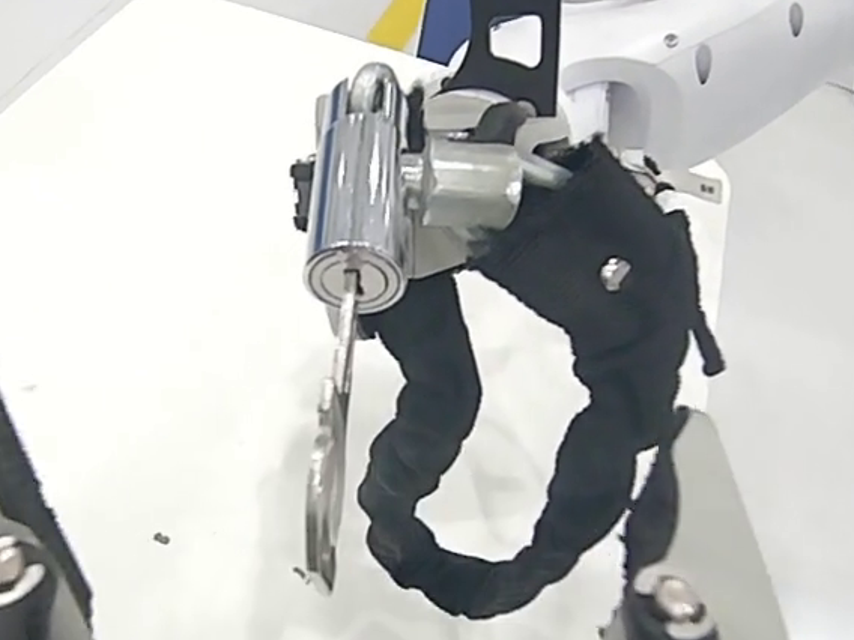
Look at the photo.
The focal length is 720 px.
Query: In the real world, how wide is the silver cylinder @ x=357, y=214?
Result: 1.7 cm.
